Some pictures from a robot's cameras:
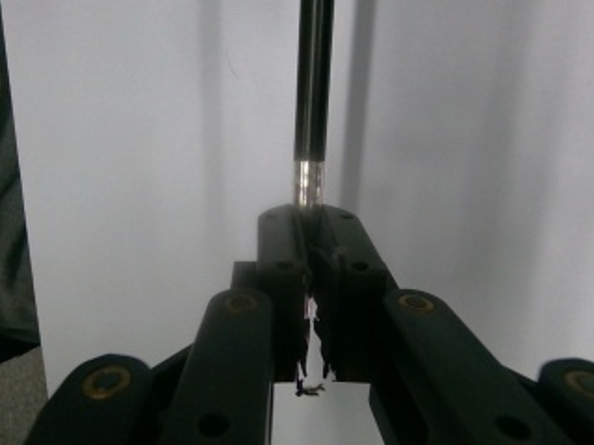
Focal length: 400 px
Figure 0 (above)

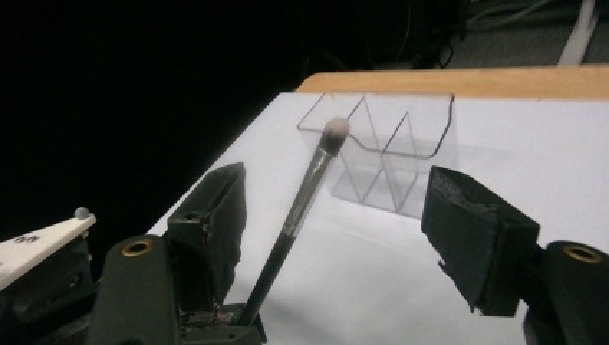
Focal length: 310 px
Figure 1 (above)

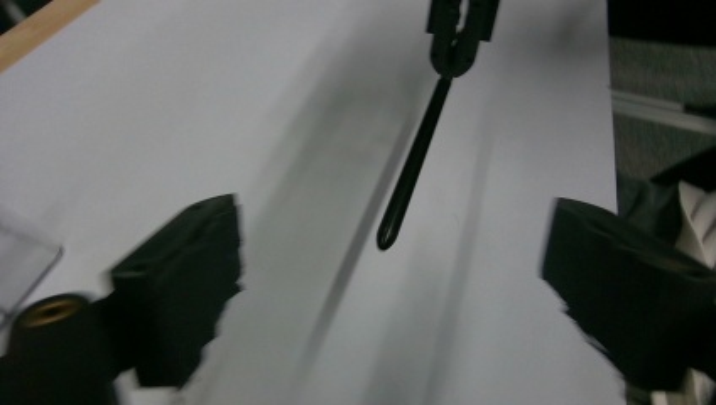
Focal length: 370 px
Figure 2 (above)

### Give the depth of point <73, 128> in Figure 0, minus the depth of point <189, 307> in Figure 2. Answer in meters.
0.090m

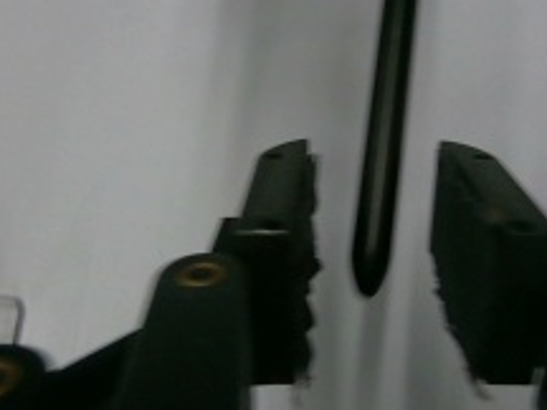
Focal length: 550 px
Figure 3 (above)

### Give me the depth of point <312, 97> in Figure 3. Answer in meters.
Around 0.203m

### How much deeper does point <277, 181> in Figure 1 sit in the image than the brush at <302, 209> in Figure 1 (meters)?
Around 0.290m

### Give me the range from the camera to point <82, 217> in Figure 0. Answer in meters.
Around 0.169m

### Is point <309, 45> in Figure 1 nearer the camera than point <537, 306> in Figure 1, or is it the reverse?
Point <537, 306> in Figure 1

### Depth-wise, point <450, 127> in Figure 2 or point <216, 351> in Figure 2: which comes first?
Point <216, 351> in Figure 2

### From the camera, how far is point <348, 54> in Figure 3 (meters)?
Around 0.198m

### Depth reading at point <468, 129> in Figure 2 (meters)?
Around 0.265m

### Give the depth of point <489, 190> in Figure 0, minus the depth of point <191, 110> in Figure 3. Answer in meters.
-0.057m

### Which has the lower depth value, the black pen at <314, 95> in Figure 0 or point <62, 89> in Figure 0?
The black pen at <314, 95> in Figure 0

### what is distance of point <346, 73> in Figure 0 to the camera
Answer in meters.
Around 0.162m

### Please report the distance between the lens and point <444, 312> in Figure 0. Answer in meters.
Around 0.072m

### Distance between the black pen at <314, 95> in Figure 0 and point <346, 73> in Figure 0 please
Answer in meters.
Around 0.089m

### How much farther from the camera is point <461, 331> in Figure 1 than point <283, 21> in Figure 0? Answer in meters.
0.066m

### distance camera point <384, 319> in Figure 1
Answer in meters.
Around 0.247m

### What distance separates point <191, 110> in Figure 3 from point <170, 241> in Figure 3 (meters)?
Around 0.055m

